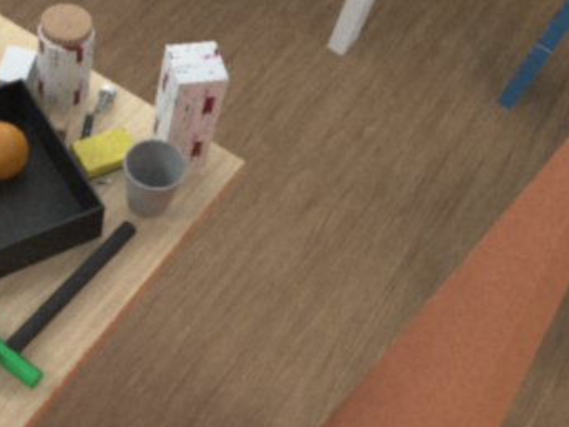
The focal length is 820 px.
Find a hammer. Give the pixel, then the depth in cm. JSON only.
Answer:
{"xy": [48, 311], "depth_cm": 103.9}

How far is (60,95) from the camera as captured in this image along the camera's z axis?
1245 mm

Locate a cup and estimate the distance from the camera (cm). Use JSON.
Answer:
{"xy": [153, 171], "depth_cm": 120.6}

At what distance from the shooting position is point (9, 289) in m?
1.068

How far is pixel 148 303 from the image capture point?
1984mm

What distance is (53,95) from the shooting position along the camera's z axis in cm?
124.6

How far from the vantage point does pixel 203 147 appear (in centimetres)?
122.9

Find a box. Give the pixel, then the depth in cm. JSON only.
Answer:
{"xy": [189, 98], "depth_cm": 112.9}

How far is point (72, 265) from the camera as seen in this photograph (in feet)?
3.660

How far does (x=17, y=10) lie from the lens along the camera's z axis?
2.437m

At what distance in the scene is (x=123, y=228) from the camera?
3.747ft
